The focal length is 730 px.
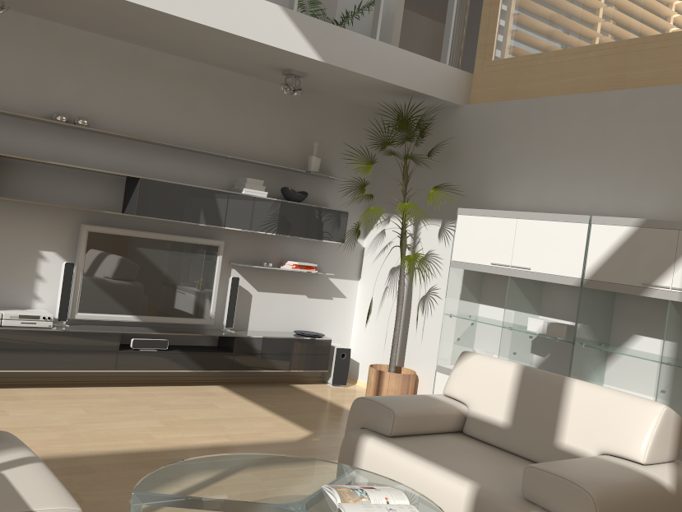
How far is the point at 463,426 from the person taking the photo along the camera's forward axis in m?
3.97

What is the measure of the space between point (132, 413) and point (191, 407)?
517 mm

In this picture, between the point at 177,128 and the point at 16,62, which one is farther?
the point at 177,128

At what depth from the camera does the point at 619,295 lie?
16.6ft

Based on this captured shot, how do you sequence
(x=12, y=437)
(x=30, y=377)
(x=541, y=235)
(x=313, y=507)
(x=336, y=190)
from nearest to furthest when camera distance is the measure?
1. (x=313, y=507)
2. (x=12, y=437)
3. (x=541, y=235)
4. (x=30, y=377)
5. (x=336, y=190)

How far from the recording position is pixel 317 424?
17.9 ft

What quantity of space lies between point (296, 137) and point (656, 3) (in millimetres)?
3158

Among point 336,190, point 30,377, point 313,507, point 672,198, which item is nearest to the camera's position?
point 313,507

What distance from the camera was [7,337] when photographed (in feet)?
16.8

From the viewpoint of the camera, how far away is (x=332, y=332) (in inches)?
283

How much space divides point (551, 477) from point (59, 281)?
407cm

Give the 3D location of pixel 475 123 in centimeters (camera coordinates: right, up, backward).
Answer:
(115, 114, -627)

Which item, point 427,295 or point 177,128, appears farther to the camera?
point 427,295

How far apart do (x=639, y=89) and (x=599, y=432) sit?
2.75 meters

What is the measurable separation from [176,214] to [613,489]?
13.0 feet

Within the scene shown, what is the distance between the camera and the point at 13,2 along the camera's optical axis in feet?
16.3

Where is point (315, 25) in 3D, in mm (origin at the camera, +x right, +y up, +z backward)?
(-191, 1722, -5438)

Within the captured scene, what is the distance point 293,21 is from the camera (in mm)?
5321

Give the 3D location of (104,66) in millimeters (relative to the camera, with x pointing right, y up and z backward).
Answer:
(-1836, 1469, -5618)

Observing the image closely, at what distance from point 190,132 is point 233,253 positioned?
1124 millimetres

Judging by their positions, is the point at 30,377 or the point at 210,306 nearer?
the point at 30,377

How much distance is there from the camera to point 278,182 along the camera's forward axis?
666cm

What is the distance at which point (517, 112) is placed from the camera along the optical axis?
5.91 meters
